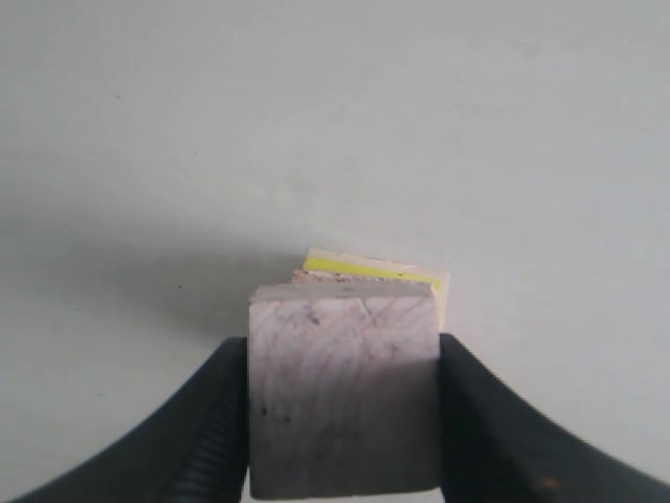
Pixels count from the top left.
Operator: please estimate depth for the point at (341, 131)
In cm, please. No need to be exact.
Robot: approximately 38 centimetres
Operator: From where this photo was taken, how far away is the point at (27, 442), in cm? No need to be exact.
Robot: approximately 37 centimetres
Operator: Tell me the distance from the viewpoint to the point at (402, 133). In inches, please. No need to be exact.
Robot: approximately 15 inches
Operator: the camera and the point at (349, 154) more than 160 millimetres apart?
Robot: yes
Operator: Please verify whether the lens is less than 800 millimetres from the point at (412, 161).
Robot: yes
